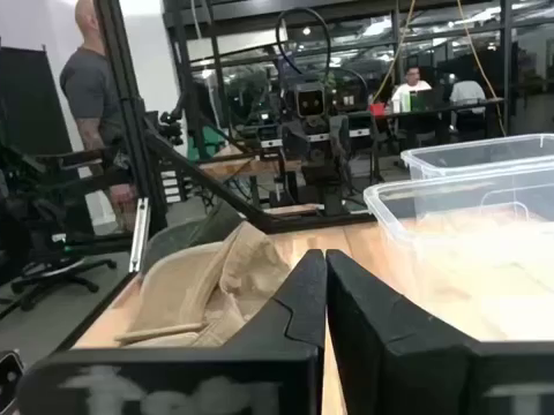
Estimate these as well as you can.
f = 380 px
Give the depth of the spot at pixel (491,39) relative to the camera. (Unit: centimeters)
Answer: 408.3 cm.
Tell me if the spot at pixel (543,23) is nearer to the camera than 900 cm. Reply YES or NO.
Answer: YES.
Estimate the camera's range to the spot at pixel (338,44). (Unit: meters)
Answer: 4.068 m.
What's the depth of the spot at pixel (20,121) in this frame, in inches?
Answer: 121.2 in.
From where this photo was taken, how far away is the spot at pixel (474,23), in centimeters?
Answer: 404.5 cm.
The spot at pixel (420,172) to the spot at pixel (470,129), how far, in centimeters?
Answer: 430.2 cm.
